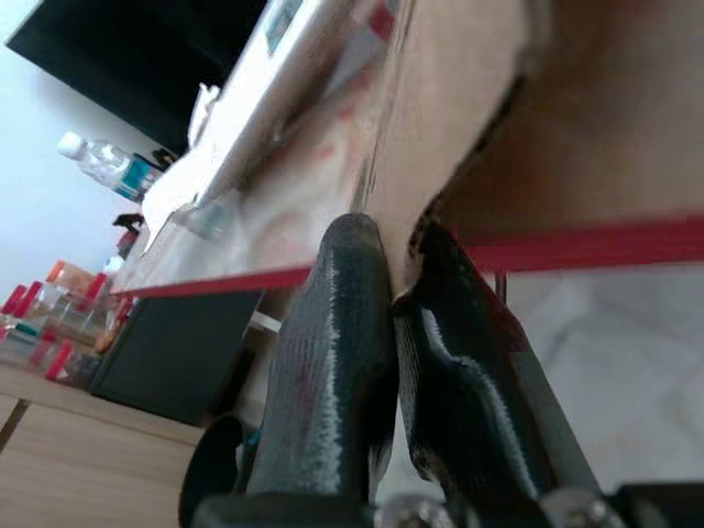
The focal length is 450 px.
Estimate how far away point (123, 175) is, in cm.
58.7
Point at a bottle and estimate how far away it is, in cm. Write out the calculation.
Pixel: (128, 175)
Edge pixels: (97, 180), (116, 147)
Size in pixels = √((116 - 97)² + (180 - 147)²) = 38 px
Physical size ≈ 5.1 cm
Depth = focal length · physical size / size in pixels = 450 · 5.1 / 38 = 60.4 cm
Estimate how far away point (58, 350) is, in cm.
119.9
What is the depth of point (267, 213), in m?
0.240
